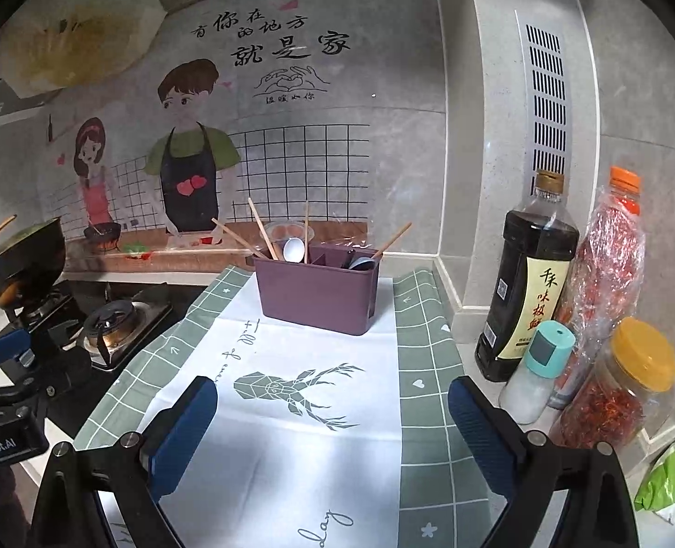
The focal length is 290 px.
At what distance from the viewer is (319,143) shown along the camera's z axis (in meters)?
0.499

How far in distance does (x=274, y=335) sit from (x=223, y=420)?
6.70 inches

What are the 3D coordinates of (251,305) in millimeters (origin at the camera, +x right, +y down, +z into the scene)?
(-154, 55, 495)

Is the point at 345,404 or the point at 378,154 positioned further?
the point at 378,154

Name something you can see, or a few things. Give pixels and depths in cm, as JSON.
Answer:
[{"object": "purple utensil caddy", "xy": [318, 297], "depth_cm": 41.2}, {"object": "counter", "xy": [468, 348], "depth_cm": 38.3}, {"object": "green-checked deer cloth", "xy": [426, 398], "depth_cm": 29.7}]

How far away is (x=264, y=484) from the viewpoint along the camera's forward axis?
205 mm

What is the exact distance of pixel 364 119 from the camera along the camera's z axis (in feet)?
1.539

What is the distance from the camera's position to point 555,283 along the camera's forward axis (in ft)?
0.817

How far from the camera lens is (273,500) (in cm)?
19.0

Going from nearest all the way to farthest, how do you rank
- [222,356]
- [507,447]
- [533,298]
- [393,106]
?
[507,447] → [533,298] → [222,356] → [393,106]

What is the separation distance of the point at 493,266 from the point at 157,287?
56.3 centimetres

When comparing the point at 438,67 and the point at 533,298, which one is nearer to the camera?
the point at 533,298

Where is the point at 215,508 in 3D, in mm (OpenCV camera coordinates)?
(-111, 210, 174)

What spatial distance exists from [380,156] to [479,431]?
0.501 metres

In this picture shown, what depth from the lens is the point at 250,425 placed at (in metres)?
0.265

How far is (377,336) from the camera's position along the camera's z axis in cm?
41.6

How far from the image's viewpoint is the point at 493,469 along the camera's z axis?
6.2cm

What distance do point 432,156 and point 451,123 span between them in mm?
77
